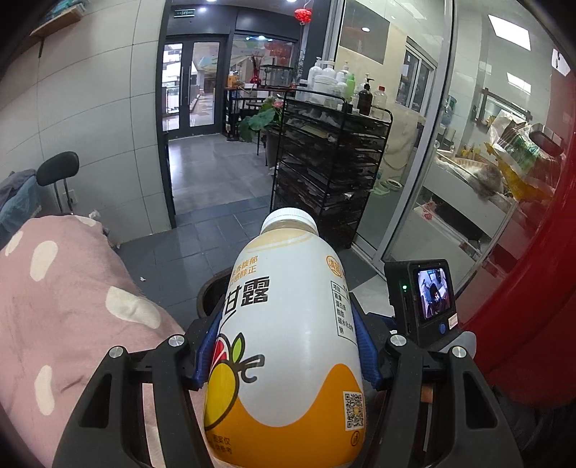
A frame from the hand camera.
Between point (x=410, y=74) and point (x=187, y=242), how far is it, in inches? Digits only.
105.2
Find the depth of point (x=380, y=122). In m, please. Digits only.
0.863
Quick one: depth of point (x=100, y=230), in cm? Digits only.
32.8
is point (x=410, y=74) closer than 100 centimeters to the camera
nope
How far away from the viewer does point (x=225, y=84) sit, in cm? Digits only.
323.6
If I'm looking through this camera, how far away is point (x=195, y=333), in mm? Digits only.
84
